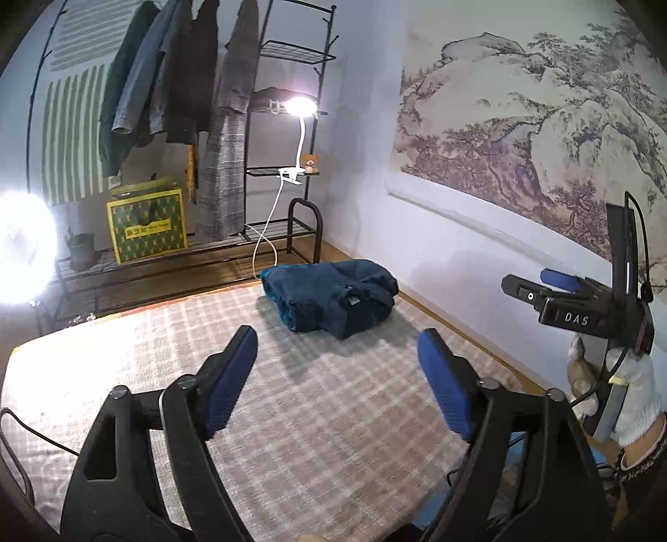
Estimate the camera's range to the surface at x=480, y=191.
894 millimeters

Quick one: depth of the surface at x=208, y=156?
773 millimeters

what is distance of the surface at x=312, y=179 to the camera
1701 millimeters

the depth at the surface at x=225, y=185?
866 millimeters

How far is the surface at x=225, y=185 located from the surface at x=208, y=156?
136 millimeters

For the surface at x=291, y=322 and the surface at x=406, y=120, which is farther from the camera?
The surface at x=406, y=120

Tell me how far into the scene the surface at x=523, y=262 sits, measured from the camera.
799 millimeters

